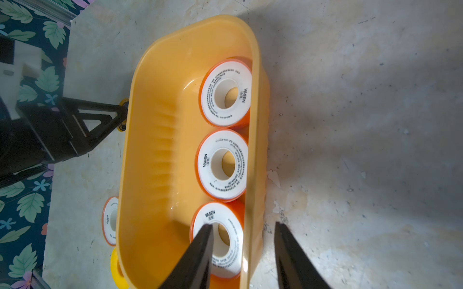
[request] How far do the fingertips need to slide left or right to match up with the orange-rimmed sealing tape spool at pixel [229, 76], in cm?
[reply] Left: 1.1 centimetres
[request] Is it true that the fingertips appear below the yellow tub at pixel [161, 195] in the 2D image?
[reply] Yep
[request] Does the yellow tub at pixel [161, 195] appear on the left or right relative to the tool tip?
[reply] Left
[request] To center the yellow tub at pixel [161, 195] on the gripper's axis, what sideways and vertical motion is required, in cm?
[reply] Left: 10.0 centimetres, down: 6.4 centimetres
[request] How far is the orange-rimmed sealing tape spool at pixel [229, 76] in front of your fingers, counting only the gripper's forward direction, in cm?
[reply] Roughly 12.0 centimetres
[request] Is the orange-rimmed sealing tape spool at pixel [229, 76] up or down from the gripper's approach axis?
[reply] Up
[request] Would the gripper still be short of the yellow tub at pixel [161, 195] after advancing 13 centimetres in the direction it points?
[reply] Nope
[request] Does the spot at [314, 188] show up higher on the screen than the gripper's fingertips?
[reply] Yep
